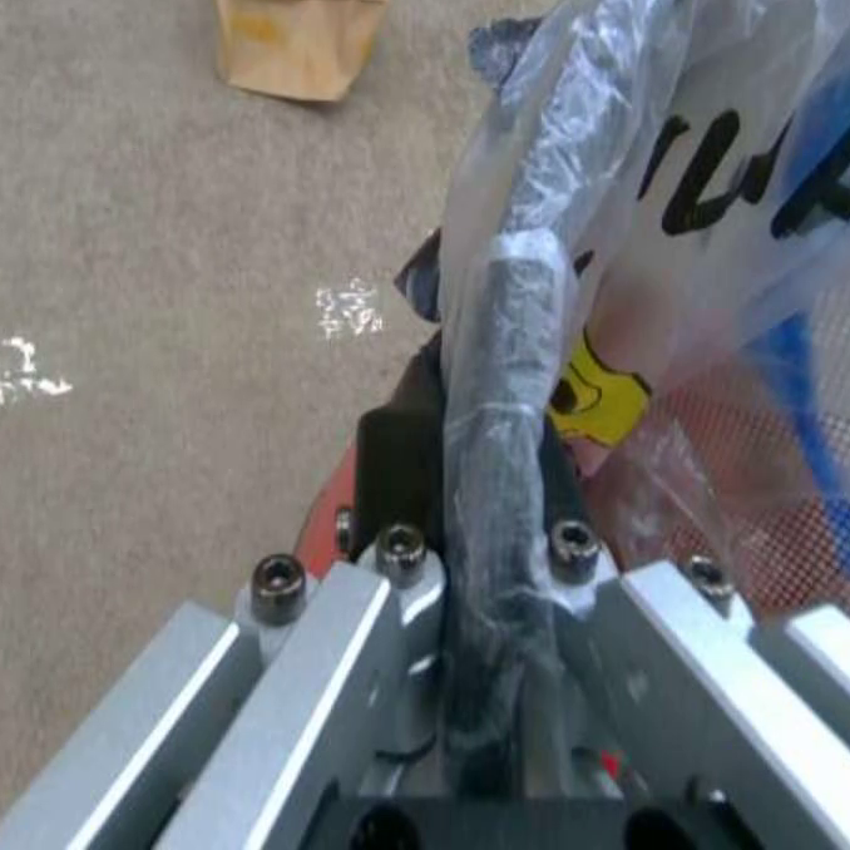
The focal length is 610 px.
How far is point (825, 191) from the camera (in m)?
0.155
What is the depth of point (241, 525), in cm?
45.0
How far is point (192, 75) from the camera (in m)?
0.575
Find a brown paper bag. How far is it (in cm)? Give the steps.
Location: (292, 43)
Opposite edges: (218, 19), (375, 32)
Size in the image = √((375 - 218)² + (32 - 19)²) = 158 px
Actual size ≈ 14.4 cm
Distance = focal length · actual size / size in the image = 610 · 14.4 / 158 = 55.6 cm
